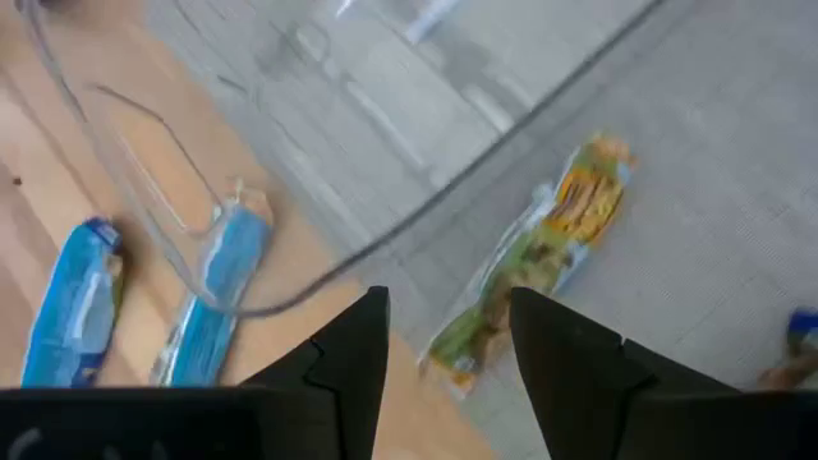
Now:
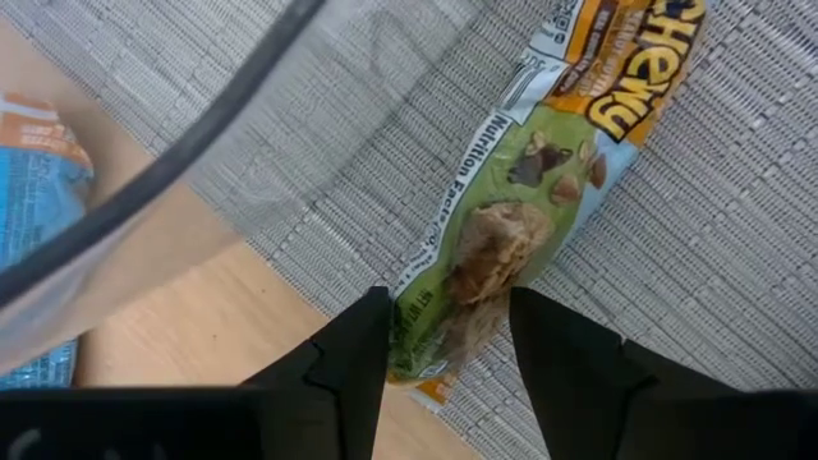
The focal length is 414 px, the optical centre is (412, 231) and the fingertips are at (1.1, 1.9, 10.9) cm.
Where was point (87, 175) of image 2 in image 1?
[269, 229]
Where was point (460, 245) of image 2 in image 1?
[494, 292]
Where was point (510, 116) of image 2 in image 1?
[524, 226]
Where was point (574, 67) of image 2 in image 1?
[560, 205]
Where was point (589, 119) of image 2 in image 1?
[567, 232]
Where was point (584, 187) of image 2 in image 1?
[562, 267]
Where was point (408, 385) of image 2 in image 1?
[443, 375]
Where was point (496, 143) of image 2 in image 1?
[516, 239]
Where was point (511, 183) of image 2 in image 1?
[523, 260]
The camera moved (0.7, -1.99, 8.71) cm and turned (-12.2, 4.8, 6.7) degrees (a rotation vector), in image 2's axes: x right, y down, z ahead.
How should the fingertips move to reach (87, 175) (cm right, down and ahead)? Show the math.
Same point in image 1: (269, 229)
Lens distortion: small
Corrected for the turn = (269, 229) rotated by (12.2, -4.8, -6.7) degrees = (221, 158)
Disparity in x = 221 - 87 = 134 px
Pixels from centre = 221 - 412 = -191 px
Depth = (focal length * move right - pixels from centre * move ahead) / disparity = (414 * 0.7 - (-191) * 8.71) / 134 = (289.8 - (-1663.61)) / 134 = 1953.41 / 134 = 14.6 cm
Right of the camera = (x - centre x) * depth / focal length = (87 - 412) * 14.6 / 414 = -11.5 cm
Down from the camera = (y - centre y) * depth / focal length = (175 - 231) * 14.6 / 414 = -2.0 cm
Offset = (right, down, depth) - fingertips = (-11.5, -2.0, 14.6) - (1.1, 1.9, 10.9) = (-12.6, -3.9, 3.7) cm
Between the fingers? no
